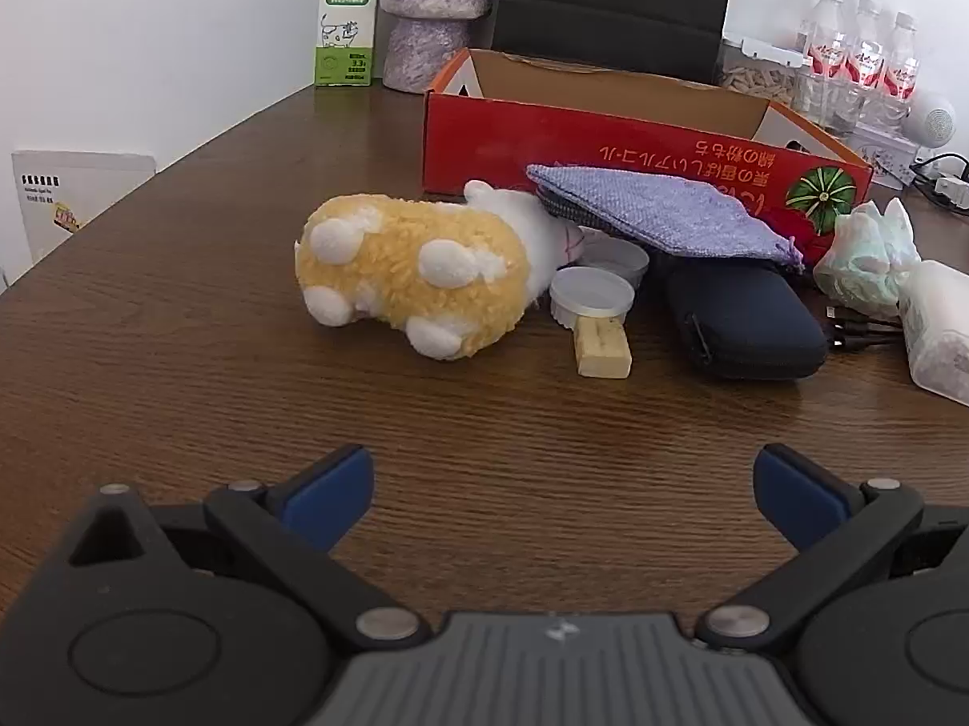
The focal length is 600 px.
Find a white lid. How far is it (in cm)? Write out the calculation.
Location: (585, 290)
Opposite edges: (551, 285), (633, 299)
Apparent span = sqrt((633 - 551)^2 + (299 - 285)^2) = 83 px
Actual span: about 4.0 cm
Depth = focal length * actual span / apparent span = 600 * 4.0 / 83 = 28.9 cm
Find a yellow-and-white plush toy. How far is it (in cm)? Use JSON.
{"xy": [447, 273], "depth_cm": 21.8}
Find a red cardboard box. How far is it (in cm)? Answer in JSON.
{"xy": [500, 114], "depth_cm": 33.5}
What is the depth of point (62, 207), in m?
0.83
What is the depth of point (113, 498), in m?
0.07
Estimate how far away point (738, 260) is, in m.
0.31
